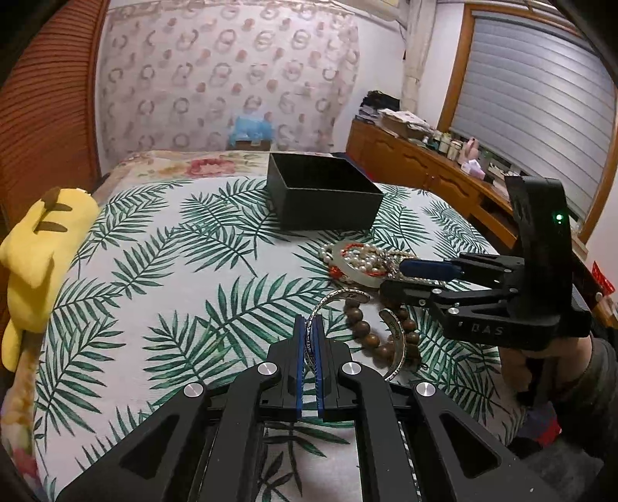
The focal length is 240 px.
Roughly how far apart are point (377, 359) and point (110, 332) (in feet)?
0.740

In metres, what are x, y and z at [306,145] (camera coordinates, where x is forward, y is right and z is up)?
(2.088, -0.029, 1.134)

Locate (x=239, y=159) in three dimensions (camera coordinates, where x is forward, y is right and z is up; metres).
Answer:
(1.201, -0.391, 0.580)

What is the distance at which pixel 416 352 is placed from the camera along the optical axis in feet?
0.570

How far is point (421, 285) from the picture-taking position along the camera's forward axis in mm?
170

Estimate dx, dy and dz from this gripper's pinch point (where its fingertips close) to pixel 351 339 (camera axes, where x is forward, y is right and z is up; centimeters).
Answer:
(5.8, 3.6, -2.9)

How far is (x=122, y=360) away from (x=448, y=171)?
166.6 cm

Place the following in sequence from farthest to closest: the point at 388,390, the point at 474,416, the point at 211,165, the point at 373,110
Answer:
1. the point at 373,110
2. the point at 211,165
3. the point at 474,416
4. the point at 388,390

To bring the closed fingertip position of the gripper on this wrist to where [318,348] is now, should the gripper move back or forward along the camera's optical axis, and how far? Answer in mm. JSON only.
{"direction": "back", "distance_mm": 37}

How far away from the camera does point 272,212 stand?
307mm

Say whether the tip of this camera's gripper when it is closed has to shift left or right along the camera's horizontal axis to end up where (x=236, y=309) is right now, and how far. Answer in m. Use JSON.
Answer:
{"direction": "left", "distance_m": 0.061}

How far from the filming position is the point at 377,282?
21.7 cm

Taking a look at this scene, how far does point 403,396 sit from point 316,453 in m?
0.092

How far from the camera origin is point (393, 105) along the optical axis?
178.3cm

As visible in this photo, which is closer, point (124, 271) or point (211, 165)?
point (124, 271)

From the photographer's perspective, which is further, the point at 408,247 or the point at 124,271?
the point at 408,247

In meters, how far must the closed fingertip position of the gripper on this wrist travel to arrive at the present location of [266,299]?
0.082

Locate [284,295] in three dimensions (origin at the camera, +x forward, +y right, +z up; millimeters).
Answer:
(211, -22, -29)

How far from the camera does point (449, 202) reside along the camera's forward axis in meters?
1.283

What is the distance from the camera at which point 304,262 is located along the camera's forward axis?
24.8 centimetres

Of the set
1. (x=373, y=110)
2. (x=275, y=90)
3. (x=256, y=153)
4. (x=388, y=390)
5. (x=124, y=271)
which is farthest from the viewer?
(x=373, y=110)

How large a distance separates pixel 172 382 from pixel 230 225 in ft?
0.626

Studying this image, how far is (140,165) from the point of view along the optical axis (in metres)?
0.936

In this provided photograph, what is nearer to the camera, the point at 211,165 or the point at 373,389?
the point at 373,389

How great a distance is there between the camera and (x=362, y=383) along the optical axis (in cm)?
7.1

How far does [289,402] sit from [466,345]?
219 millimetres

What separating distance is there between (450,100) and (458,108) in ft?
0.330
